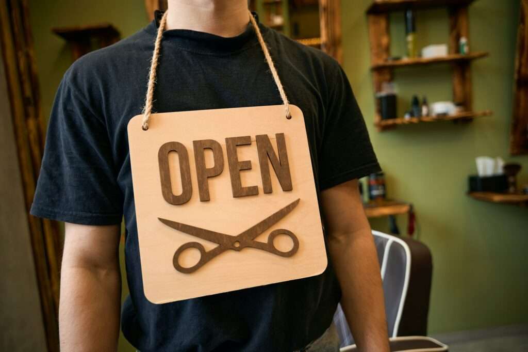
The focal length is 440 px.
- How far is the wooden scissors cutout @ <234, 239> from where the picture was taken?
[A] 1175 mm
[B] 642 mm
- B
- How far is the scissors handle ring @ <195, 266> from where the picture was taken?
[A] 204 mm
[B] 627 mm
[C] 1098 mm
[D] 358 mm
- B
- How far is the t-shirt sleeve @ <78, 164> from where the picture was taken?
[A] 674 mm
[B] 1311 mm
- A
